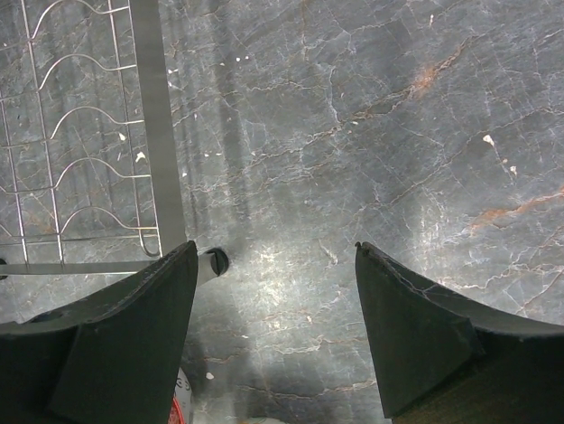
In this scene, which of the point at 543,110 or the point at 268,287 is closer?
the point at 543,110

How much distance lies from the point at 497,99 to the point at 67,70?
34.9 cm

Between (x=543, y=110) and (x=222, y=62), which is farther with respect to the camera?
(x=222, y=62)

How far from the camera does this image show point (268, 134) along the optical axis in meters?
0.27

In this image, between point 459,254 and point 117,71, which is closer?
point 459,254

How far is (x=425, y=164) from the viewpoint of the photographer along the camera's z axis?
0.780ft

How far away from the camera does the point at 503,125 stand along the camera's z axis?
222 mm

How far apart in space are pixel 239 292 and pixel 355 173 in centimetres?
13.4

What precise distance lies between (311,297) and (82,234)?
0.23m

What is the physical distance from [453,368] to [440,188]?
190 millimetres

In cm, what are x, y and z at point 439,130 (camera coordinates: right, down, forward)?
(10.4, -5.4, 23.3)

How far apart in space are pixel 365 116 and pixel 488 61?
8.1 cm

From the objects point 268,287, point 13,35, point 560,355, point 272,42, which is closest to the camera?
point 560,355

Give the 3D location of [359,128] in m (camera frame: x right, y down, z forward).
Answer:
(0.054, -0.058, 0.248)

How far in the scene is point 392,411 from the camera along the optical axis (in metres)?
0.10

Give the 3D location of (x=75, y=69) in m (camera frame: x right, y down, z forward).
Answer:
(-0.186, -0.128, 0.314)

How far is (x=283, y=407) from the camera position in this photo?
11.48 inches

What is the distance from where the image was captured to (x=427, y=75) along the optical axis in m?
0.23

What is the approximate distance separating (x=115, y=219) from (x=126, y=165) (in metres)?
0.05

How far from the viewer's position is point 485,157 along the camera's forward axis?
0.23 meters

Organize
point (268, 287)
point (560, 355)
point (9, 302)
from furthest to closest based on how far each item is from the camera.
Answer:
1. point (9, 302)
2. point (268, 287)
3. point (560, 355)

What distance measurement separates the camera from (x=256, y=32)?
26.1 centimetres

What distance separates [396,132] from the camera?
0.790 ft
